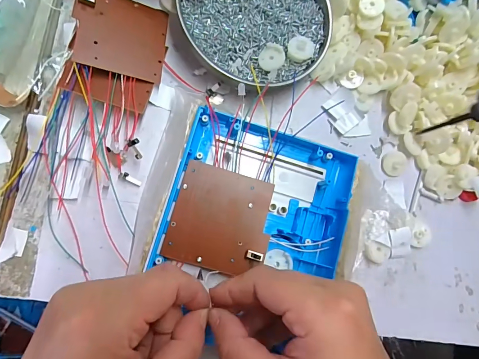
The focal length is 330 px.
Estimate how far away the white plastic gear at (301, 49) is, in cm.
28.6
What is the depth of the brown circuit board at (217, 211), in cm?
24.0
